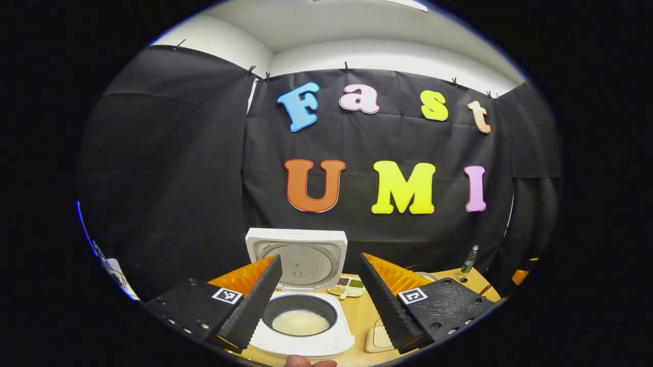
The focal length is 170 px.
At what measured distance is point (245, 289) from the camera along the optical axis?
0.075m

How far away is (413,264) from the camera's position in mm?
698

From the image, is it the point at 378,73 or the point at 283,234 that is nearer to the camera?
the point at 283,234

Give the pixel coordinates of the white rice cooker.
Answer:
(326, 346)

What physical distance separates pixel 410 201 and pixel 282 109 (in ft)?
2.911

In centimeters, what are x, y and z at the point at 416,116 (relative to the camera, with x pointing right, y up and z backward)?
(47.7, 41.1, -69.4)

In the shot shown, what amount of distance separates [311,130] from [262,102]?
405mm

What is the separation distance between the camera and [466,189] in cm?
64.4

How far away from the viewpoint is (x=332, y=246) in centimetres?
32.0

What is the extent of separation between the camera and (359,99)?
748 mm

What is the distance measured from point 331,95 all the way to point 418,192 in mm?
743

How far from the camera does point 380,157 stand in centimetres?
75.1

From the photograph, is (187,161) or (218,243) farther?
(218,243)

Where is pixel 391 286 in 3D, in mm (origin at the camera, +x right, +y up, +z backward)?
(43, -76, -81)

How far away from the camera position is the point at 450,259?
63.5 cm

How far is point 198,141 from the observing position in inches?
21.74

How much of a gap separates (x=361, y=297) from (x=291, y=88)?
124.6 cm

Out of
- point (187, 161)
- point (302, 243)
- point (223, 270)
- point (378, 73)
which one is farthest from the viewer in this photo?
point (378, 73)
